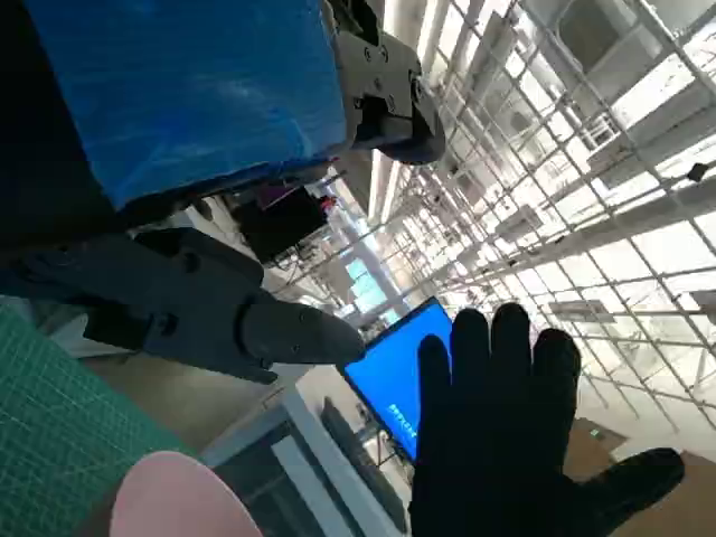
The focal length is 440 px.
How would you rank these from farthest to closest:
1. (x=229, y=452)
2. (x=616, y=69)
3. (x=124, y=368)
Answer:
(x=616, y=69)
(x=124, y=368)
(x=229, y=452)

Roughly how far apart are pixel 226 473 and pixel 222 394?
0.829 m

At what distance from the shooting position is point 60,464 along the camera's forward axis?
358 mm

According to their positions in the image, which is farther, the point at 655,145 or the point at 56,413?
the point at 655,145

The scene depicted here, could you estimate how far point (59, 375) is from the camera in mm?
421

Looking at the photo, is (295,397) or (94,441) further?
(295,397)

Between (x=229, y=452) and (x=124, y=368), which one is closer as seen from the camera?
(x=229, y=452)

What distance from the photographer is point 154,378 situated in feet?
5.060

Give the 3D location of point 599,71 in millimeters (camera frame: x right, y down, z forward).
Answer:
(1582, -1307, 2833)

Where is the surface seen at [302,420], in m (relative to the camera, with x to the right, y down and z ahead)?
(-0.127, 0.351, 1.035)

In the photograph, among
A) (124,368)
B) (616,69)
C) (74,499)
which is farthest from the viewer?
(616,69)

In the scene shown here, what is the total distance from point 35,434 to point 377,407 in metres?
0.837

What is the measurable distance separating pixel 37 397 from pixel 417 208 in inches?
214.70

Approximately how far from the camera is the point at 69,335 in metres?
1.112

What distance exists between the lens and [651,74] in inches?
99.68

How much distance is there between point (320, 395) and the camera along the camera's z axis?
3.969 ft

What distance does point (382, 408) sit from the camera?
110.0 cm

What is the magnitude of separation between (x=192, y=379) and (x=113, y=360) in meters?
0.361

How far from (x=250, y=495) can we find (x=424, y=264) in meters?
4.856

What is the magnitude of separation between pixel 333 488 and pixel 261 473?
175 mm

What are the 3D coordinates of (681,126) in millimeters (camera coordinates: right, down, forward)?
(1916, -850, 2557)

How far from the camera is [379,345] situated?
109.8 cm

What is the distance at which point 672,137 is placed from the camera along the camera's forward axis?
8.666ft
